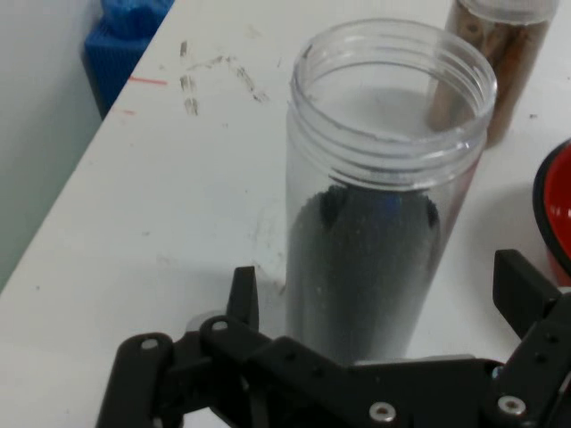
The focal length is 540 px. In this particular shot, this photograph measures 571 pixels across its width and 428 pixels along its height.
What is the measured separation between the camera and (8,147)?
0.531m

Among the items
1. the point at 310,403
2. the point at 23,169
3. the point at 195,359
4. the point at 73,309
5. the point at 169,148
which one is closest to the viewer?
the point at 310,403

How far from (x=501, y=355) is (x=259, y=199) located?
0.178 m

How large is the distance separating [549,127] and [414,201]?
0.314 meters

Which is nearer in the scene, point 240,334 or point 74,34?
point 240,334

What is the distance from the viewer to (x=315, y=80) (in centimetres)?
17.7

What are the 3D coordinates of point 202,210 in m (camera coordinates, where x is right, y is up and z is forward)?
(-0.056, 0.002, 0.364)

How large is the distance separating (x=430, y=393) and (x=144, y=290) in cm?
24.3

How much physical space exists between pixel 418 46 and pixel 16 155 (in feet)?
1.574

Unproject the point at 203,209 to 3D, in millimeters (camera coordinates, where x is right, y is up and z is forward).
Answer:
(-56, 3, 366)

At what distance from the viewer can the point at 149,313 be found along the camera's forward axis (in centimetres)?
31.4

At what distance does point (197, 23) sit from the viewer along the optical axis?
20.06 inches

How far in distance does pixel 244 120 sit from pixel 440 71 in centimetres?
25.9

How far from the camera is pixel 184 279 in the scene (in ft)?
1.080

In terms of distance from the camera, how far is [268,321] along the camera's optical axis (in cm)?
31.1

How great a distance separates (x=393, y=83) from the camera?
0.608 feet

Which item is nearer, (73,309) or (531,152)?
(73,309)

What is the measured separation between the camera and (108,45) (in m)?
0.632

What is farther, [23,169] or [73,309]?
[23,169]

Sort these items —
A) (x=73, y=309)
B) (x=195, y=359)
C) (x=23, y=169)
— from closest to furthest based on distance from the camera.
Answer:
(x=195, y=359), (x=73, y=309), (x=23, y=169)

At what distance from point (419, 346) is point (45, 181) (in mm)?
463

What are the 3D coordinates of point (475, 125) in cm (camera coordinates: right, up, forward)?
(5.4, 2.5, 15.5)

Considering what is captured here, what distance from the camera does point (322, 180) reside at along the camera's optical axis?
0.168 metres
